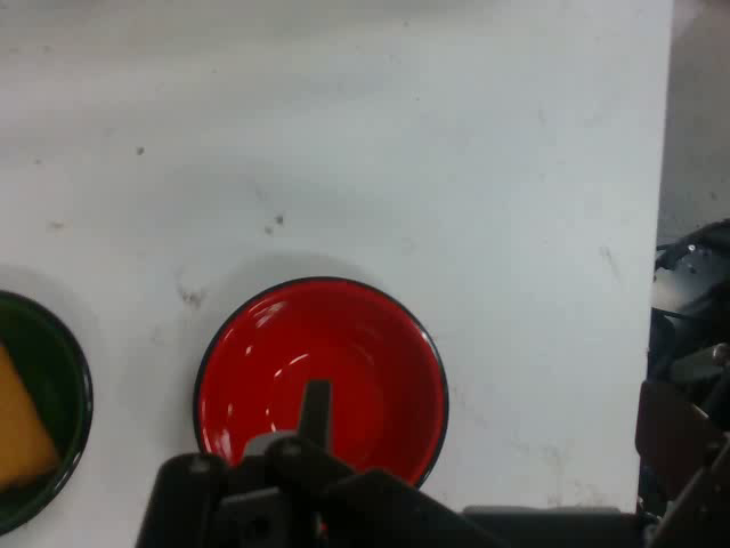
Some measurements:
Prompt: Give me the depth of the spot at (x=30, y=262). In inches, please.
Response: 19.5 inches

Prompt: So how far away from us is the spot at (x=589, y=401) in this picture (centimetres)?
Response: 47.1 centimetres

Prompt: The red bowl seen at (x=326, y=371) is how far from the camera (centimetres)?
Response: 46.2 centimetres

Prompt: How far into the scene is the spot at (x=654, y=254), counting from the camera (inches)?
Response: 19.6 inches

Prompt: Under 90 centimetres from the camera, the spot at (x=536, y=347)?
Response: yes

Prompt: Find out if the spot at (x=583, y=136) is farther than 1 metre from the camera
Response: no

